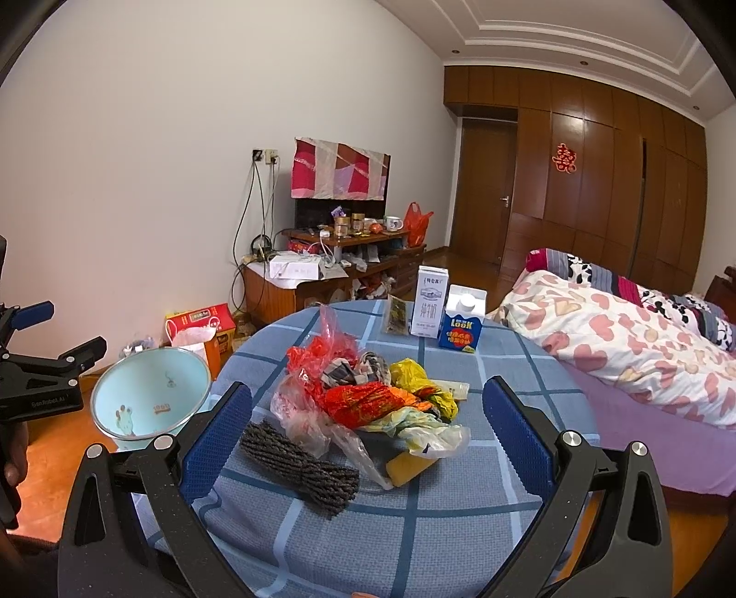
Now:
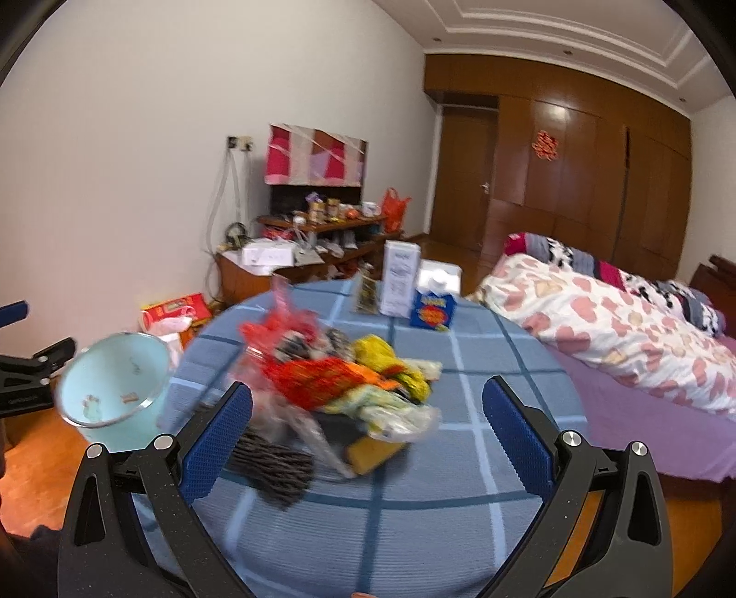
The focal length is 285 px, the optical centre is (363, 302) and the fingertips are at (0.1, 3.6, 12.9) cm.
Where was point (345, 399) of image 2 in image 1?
[387, 420]
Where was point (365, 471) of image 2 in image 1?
[401, 484]
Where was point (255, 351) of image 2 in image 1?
[302, 374]
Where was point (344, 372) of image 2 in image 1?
[386, 396]
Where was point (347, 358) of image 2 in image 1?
[386, 381]
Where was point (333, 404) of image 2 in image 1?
[375, 424]
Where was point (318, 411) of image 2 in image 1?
[360, 430]
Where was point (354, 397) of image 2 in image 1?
[395, 418]
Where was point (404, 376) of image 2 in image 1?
[436, 397]
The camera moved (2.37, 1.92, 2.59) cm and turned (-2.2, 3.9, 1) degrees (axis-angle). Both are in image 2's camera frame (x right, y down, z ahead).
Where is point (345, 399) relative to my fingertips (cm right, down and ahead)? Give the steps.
Match in image 1: (387, 420)
Lens distortion: too large to triangulate
Estimated depth ≈ 24.8 cm
Right of the camera ≈ -1.6 cm
Down from the camera ≈ 8.9 cm
From the fingertips = (right, down, depth) - fingertips = (-1.6, 8.9, 24.8) - (0.1, 3.6, 12.9) = (-1.7, 5.3, 11.9) cm
Is that point where the fingertips would close? no
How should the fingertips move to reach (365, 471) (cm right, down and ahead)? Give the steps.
Match in image 1: (401, 484)
Lens distortion: too large to triangulate
Estimated depth ≈ 22.6 cm
Right of the camera ≈ 0.2 cm
Down from the camera ≈ 15.4 cm
From the fingertips = (right, down, depth) - fingertips = (0.2, 15.4, 22.6) - (0.1, 3.6, 12.9) = (0.1, 11.8, 9.7) cm
Is that point where the fingertips would close? no
